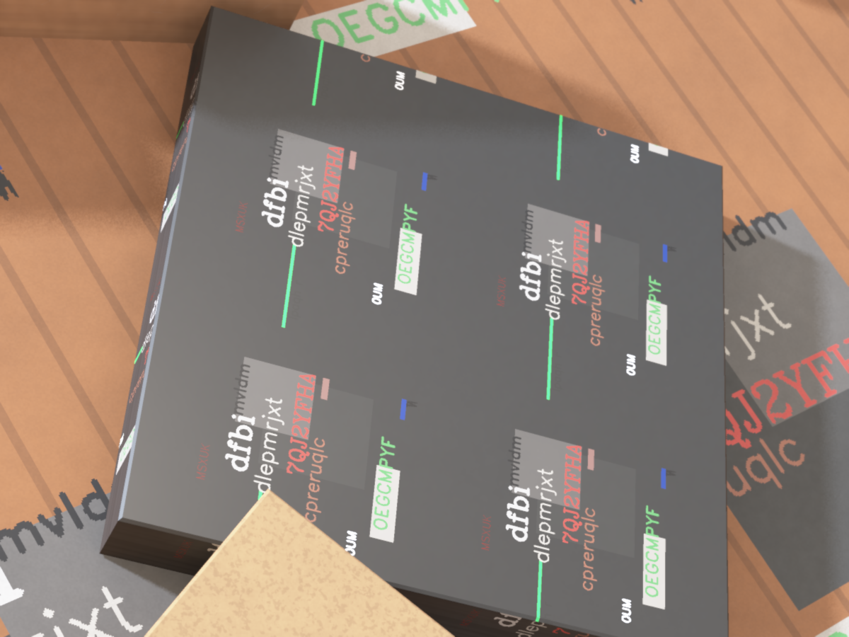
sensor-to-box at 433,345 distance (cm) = 56.0
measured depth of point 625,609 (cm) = 53.9
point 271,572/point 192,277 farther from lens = point 192,277
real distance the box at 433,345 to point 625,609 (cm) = 9.1
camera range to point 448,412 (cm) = 55.0
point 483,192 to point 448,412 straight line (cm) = 7.9
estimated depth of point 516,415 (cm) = 55.8
